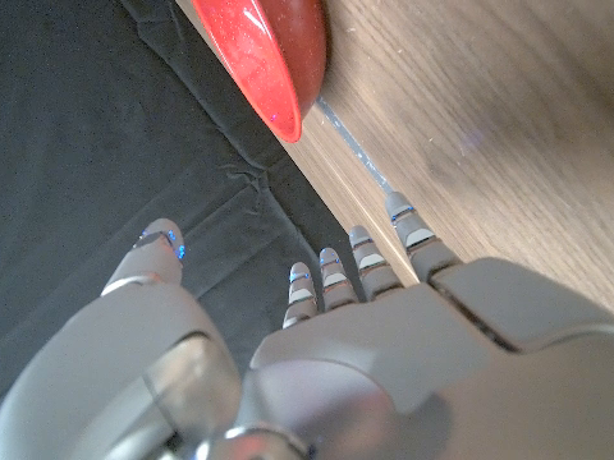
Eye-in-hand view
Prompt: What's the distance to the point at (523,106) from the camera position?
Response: 12.4 cm

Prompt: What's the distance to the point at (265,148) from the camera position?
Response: 55.1 cm

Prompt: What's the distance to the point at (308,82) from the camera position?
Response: 19.2 cm

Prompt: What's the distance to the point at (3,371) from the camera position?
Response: 48.5 cm

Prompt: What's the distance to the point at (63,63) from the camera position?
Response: 59.5 cm

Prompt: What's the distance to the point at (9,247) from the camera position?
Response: 52.4 cm

